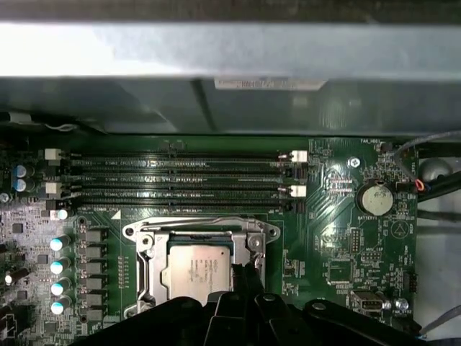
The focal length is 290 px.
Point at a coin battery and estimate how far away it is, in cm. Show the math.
Pixel: (376, 199)
Edge pixels: (356, 198), (393, 198)
Size in pixels = 393 − 356 = 37 px
Real size ≈ 2.3 cm
Depth = focal length × real size ÷ size in pixels = 290 × 2.3 ÷ 37 = 18.0 cm
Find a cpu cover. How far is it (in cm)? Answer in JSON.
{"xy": [147, 249], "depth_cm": 18.3}
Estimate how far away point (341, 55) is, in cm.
3.6
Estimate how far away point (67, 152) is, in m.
0.18
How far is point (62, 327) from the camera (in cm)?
19.0
